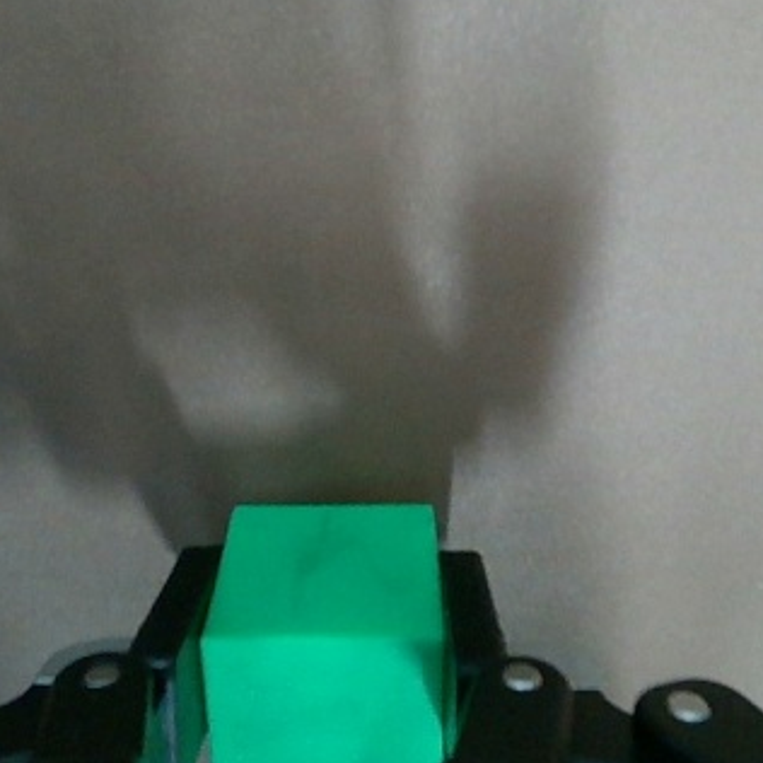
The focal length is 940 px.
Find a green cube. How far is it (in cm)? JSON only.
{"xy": [322, 641], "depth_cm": 13.1}
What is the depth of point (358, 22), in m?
0.130
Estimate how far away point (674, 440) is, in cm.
15.7
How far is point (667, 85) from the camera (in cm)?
13.5
